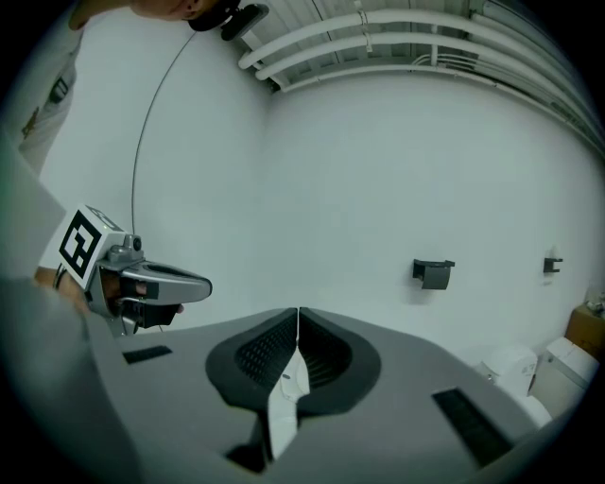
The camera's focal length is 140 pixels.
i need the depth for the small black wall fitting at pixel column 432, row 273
49.1 cm

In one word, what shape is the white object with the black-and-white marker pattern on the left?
Cube

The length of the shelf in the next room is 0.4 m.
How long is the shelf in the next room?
The shelf in the next room is 0.4 m long.

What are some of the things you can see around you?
White walls, ceiling pipes, a toilet, black wall fittings, another gripper

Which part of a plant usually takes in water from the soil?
The roots

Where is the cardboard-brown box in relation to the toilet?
The brown box is on top of the toilet's tank.

